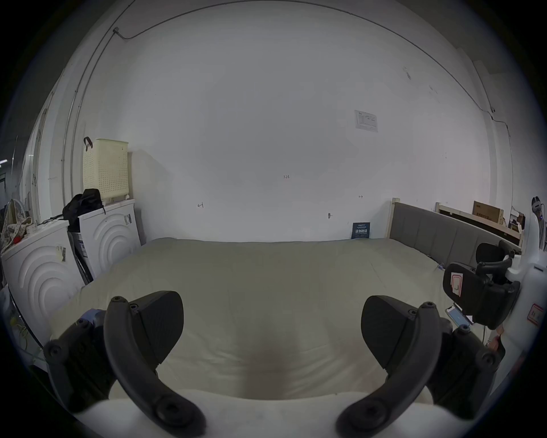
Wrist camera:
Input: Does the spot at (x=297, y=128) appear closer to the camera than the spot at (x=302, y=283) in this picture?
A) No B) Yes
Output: A
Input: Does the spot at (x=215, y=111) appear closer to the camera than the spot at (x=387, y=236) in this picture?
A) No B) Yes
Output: B
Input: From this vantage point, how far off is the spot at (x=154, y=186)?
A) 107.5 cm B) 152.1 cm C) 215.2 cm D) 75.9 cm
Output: A
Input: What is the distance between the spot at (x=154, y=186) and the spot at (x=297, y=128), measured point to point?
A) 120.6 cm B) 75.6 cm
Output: A
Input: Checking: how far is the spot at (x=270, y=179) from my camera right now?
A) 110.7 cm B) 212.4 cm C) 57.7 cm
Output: A
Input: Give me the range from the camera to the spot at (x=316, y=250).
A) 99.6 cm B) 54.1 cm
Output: A
